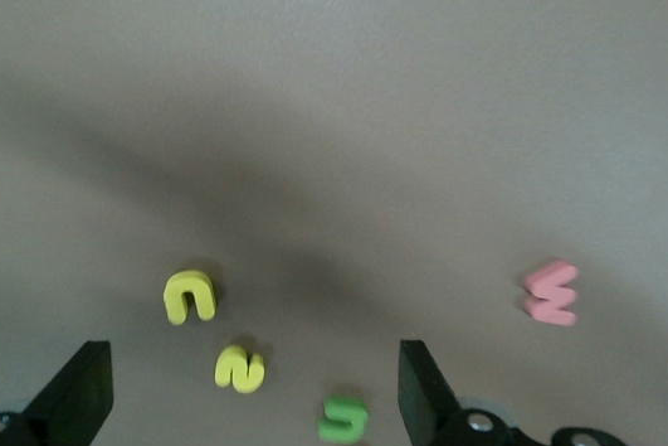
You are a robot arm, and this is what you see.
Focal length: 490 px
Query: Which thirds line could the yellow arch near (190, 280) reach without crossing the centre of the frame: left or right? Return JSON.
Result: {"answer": "left"}
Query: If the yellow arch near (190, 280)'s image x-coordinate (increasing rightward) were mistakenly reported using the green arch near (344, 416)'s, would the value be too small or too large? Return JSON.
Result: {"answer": "too large"}
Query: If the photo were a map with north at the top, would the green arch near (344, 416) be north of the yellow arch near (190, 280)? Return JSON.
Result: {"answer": "no"}
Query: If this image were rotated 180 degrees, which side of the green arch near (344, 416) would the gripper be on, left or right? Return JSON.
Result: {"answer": "right"}
